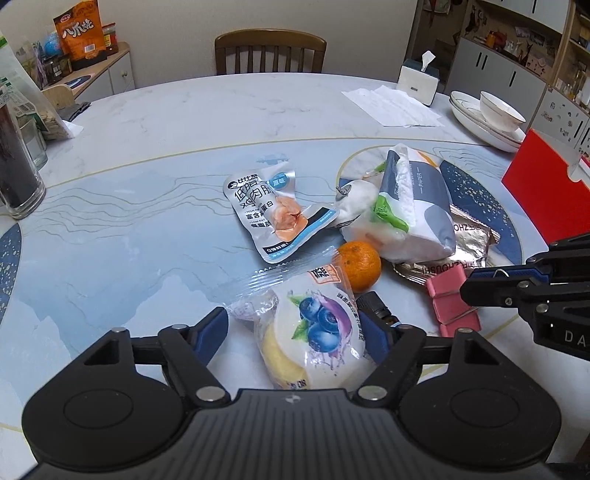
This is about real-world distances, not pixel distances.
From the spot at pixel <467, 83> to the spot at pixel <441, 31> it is 27 inches.
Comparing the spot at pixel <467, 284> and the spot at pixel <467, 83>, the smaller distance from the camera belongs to the spot at pixel <467, 284>.
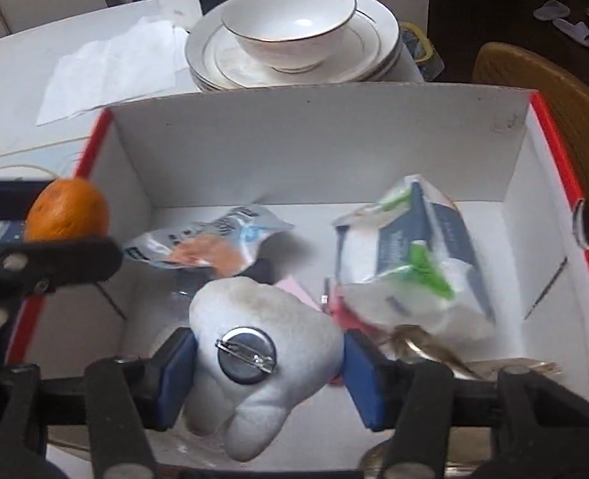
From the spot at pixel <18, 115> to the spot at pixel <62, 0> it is 37 inches.
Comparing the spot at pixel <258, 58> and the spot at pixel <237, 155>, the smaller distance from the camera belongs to the spot at pixel <237, 155>.
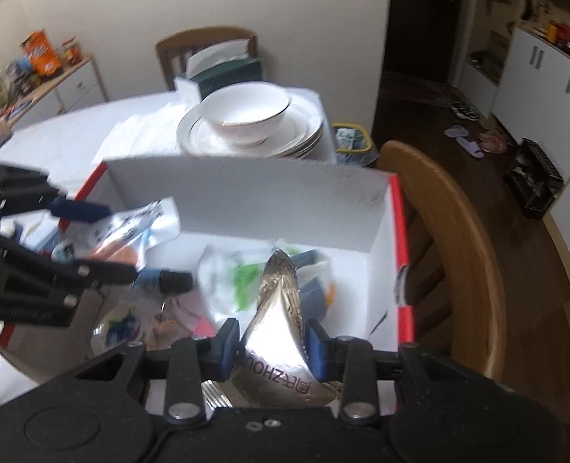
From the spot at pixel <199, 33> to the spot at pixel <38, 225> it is 38 inches.
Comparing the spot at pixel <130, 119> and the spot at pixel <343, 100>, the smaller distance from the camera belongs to the spot at pixel <130, 119>.
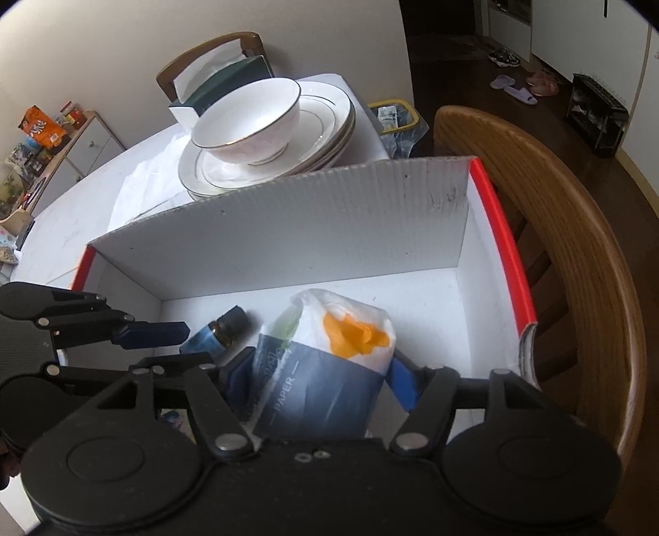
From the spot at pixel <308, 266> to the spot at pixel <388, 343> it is 4 inches.
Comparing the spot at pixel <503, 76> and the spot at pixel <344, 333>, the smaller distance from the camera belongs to the spot at pixel <344, 333>.
